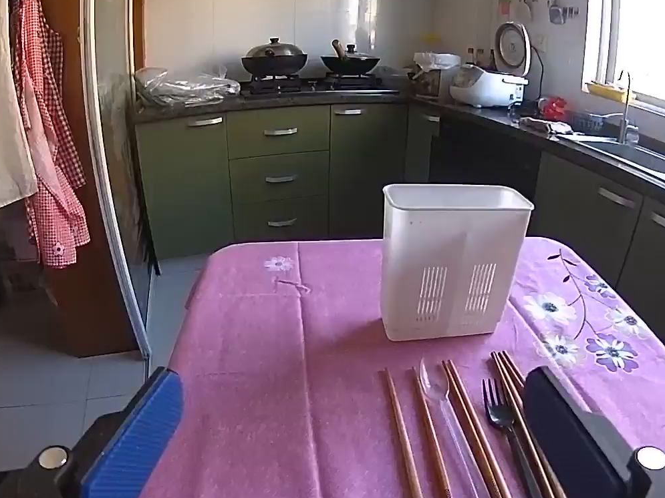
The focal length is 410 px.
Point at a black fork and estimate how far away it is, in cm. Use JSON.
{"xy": [530, 486], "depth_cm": 27.4}
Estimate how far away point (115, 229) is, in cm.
113.0
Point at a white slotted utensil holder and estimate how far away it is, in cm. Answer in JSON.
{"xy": [456, 262], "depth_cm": 39.3}
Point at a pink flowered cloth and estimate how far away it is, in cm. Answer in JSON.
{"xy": [256, 355], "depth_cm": 41.6}
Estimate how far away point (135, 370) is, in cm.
131.0
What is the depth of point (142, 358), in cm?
136.8
